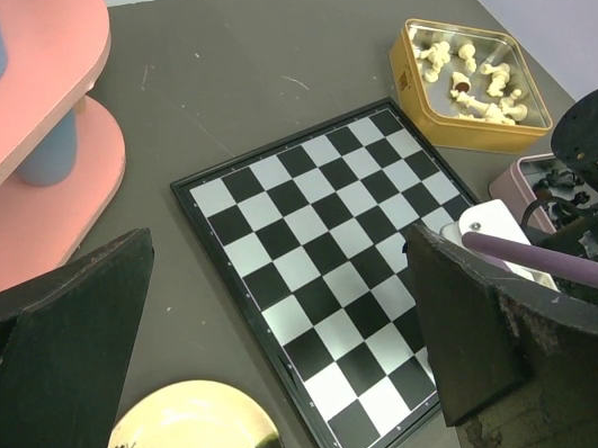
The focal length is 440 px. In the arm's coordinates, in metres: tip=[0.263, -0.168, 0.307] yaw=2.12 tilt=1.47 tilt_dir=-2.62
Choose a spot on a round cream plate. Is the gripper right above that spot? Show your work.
Round cream plate: at (195, 414)
Going straight down, the gripper lands at: (214, 382)
Offset right in the picture ≈ -0.013 m
Offset up in the picture ≈ -0.024 m
Picture right, in the arm's axes = (cos(yaw), sin(yaw)) = (cos(2.12), sin(2.12)) = (-0.522, 0.853)
Picture up, in the arm's axes = (-sin(yaw), cos(yaw)) = (-0.853, -0.522)
Move = offset right · picture right + offset up · picture up = -0.013 · (-0.522, 0.853) + (-0.024) · (-0.853, -0.522) = (0.027, 0.001) m
New position = tip + move = (0.263, -0.168) + (0.027, 0.001) = (0.290, -0.167) m
Distance to move = √(0.027² + 0.001²) = 0.027 m
Lined up (within 0.02 m)? 0.027 ≥ 0.02, so no
